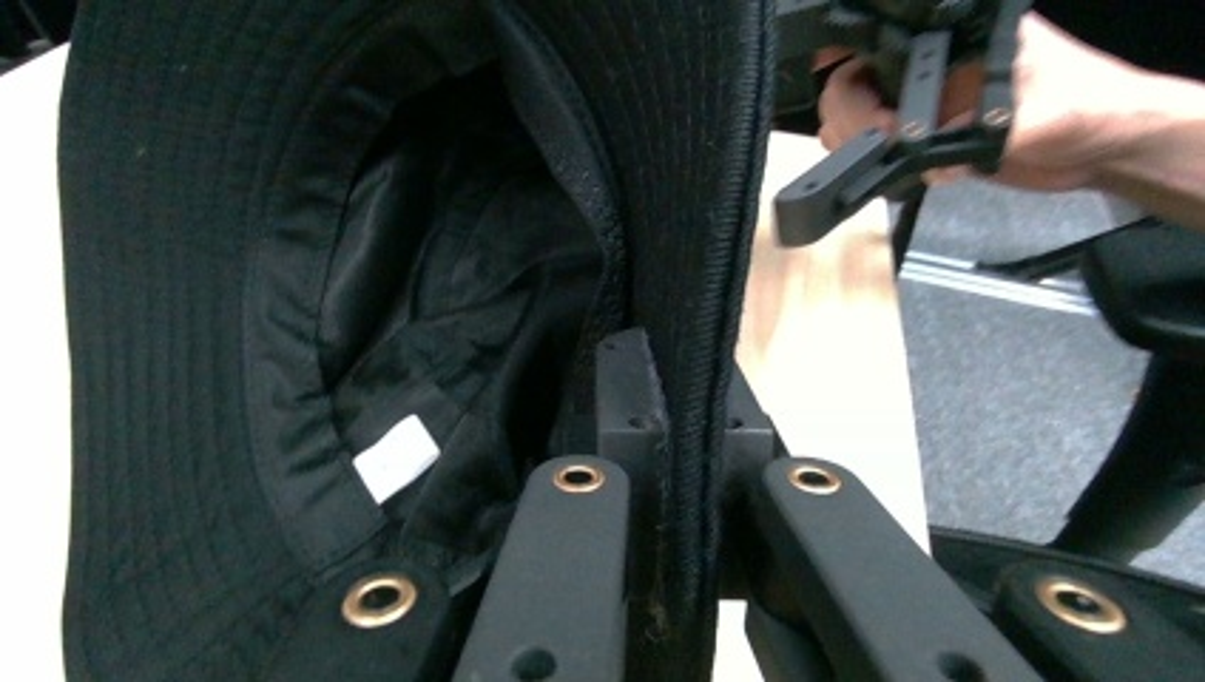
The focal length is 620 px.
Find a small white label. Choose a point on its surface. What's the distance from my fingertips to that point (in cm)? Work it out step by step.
Where the fingertips would meet: at (655, 382), depth: about 11.4 cm
Small white label: at (404, 453), depth: about 24.2 cm
Forward = object depth - fingertip depth = 24.2 - 11.4 = 12.8 cm
Right of the fingertips: about -8.7 cm
Down from the fingertips: about 3.6 cm
Straight-line distance = sqrt(forward^2 + right^2 + down^2) = sqrt(12.8^2 + (-8.7)^2 + 3.6^2) = 15.9 cm
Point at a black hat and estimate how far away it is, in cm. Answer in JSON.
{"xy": [379, 291], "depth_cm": 25.8}
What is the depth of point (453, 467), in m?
0.235
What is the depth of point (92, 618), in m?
0.186
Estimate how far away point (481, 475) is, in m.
0.233
